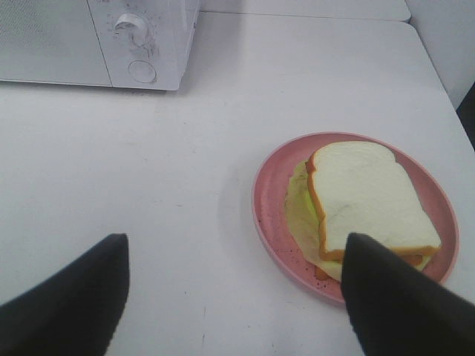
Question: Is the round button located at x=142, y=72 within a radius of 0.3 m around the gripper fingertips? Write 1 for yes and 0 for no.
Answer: 0

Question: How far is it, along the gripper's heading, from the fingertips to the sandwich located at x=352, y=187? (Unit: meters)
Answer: About 0.234 m

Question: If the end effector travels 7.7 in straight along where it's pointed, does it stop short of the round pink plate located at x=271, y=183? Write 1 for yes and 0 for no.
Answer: 1

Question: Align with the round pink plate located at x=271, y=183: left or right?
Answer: Right

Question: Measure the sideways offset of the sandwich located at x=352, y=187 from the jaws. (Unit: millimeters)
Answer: Right by 120 mm

